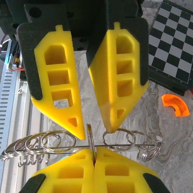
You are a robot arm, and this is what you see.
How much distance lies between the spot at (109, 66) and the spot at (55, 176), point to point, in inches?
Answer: Around 2.4 inches
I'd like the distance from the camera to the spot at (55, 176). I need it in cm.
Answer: Around 6.3 centimetres
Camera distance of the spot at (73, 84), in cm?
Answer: Around 8.6 centimetres
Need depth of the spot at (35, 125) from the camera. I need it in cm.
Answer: Around 38.3 centimetres
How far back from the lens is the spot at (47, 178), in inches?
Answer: Around 2.4 inches
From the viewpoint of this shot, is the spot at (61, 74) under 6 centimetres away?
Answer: No
